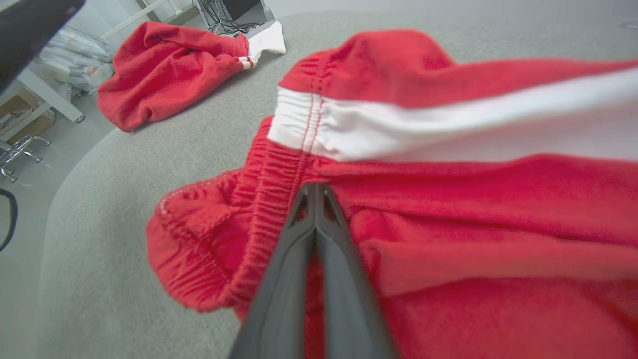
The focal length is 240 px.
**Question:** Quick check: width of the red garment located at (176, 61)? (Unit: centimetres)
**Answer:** 15.4cm

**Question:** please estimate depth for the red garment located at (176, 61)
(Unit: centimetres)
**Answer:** 26.4cm

